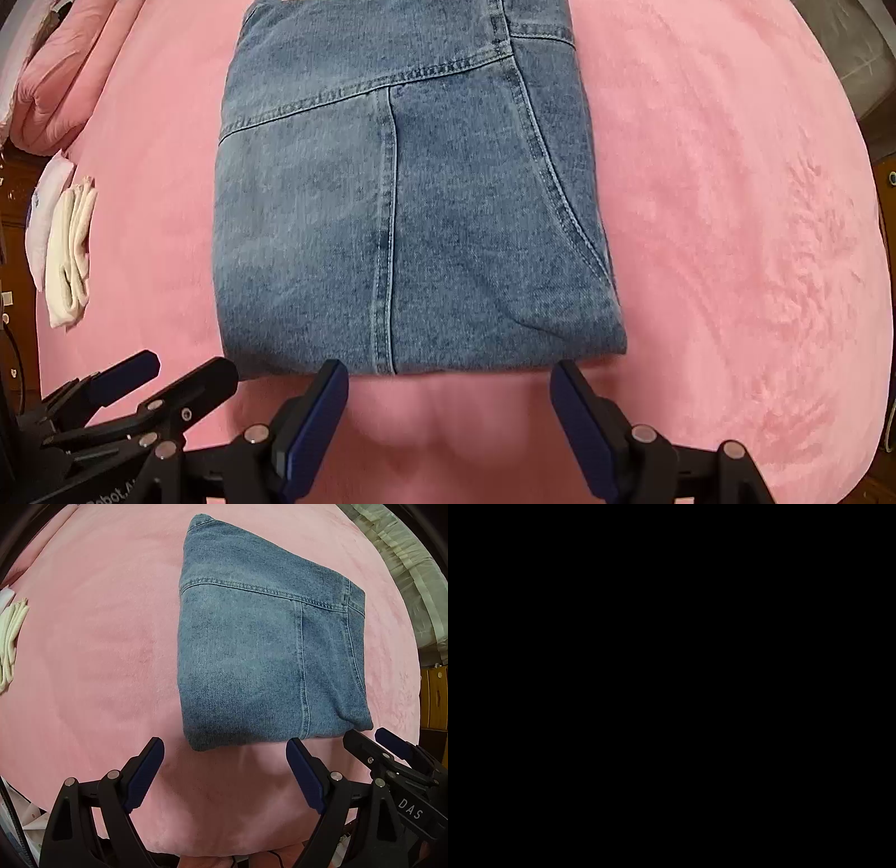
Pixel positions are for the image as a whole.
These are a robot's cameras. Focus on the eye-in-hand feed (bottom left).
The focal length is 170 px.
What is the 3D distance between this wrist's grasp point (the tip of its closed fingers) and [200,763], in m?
0.14

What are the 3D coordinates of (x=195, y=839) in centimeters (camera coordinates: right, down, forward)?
(-5.5, 28.5, 24.5)

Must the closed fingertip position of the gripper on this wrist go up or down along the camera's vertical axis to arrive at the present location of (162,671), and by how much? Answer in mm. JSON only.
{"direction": "up", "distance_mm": 69}

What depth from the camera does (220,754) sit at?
0.807 feet

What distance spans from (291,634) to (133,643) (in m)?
0.25

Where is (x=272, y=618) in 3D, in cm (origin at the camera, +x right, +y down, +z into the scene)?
(7.2, -11.1, 23.0)

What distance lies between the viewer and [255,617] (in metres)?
0.23

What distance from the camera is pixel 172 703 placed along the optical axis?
9.64 inches

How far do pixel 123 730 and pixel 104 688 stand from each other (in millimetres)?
79

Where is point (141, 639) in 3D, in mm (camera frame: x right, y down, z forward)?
(-131, -89, 245)

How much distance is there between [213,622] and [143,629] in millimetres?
117

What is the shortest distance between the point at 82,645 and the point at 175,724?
0.24 m

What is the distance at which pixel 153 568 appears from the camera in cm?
24.7

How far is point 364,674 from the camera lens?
0.26 meters

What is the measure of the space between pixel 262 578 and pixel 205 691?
0.20 meters

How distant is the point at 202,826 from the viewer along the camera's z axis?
247 millimetres

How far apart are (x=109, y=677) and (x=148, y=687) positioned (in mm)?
78

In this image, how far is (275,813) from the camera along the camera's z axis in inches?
9.99

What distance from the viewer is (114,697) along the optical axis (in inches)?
9.53

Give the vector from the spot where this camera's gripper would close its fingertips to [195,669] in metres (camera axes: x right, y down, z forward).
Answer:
(-0.037, -0.067, 0.098)

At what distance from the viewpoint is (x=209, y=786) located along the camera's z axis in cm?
24.6

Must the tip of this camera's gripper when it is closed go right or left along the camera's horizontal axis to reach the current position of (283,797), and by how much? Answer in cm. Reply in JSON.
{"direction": "right", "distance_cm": 10.9}
